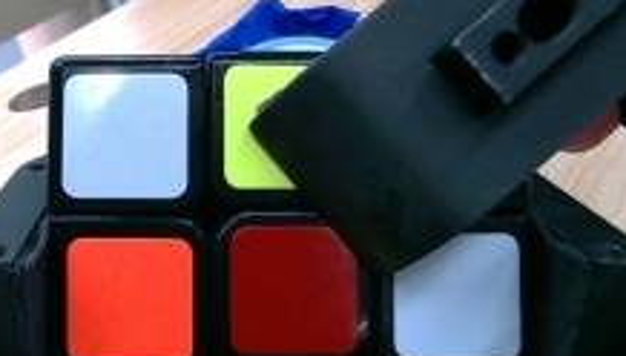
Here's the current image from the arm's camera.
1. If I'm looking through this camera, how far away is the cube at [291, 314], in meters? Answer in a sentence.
In this image, the depth of the cube at [291, 314] is roughly 0.08 meters.
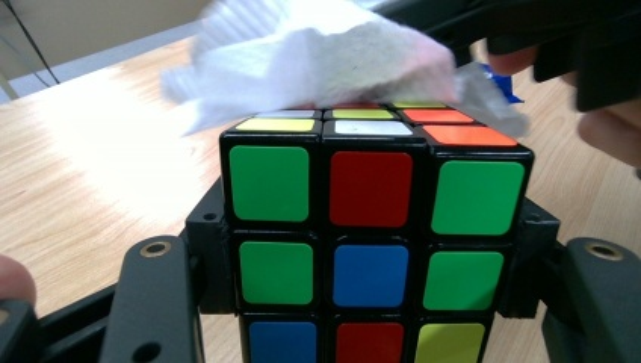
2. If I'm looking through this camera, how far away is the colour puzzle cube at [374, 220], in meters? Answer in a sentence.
In this image, the depth of the colour puzzle cube at [374, 220] is roughly 0.07 meters.
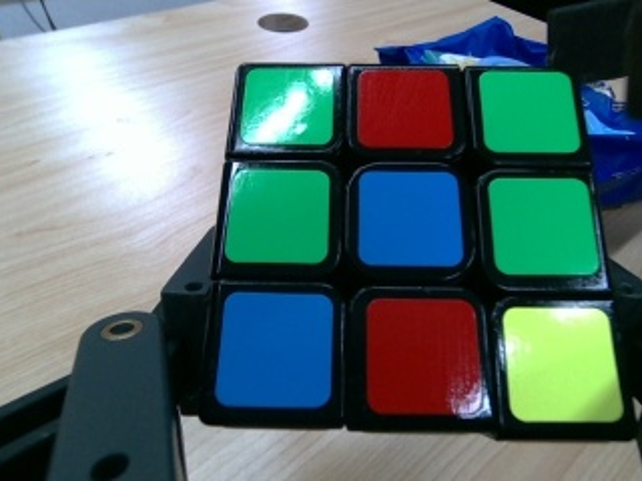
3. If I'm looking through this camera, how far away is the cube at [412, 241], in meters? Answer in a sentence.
In this image, the depth of the cube at [412, 241] is roughly 0.07 meters.
